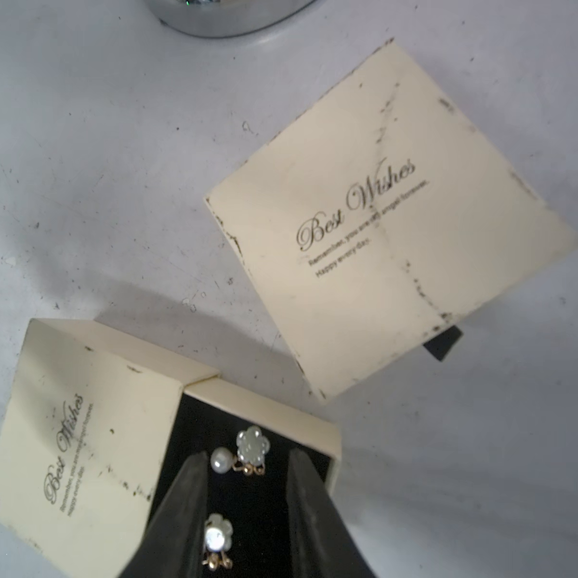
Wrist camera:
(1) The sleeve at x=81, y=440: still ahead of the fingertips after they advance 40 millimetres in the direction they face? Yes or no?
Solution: No
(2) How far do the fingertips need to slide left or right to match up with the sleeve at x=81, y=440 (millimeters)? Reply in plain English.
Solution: Seen from the wrist camera, the sleeve at x=81, y=440 is offset from the fingertips by 63 millimetres left.
